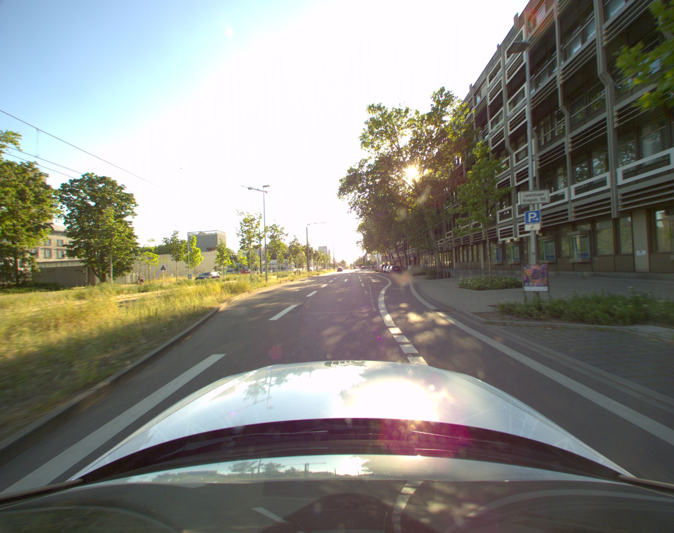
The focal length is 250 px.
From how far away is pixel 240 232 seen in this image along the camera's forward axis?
1844 cm

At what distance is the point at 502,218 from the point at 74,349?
91.6 ft

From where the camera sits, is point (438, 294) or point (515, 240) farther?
point (515, 240)

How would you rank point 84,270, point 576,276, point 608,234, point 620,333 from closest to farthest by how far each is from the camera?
point 620,333, point 608,234, point 576,276, point 84,270

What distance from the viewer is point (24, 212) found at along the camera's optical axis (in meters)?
24.6

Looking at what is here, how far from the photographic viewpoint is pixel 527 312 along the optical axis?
6.63 metres

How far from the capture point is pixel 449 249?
40018mm

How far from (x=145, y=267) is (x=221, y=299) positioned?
49087mm

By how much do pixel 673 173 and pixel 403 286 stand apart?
1326cm

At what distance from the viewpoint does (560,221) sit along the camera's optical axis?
15861 millimetres

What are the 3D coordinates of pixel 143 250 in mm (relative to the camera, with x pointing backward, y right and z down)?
(-40468, -31782, -2283)

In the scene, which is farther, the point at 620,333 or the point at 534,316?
the point at 534,316

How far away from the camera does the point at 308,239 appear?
143 ft

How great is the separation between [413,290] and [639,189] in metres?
11.7

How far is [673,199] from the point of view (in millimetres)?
11014

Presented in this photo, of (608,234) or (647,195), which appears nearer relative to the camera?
(647,195)

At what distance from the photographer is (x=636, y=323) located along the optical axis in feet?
17.6

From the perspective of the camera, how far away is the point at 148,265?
41.2 m

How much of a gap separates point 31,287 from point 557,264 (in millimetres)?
53347

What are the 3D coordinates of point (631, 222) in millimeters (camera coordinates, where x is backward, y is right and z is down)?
(-12674, 14581, -2108)

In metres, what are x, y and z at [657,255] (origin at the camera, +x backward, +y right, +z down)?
(-11.67, 14.63, -0.41)

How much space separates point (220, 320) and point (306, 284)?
48.6 feet

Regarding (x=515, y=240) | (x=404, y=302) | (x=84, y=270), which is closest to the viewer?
(x=404, y=302)
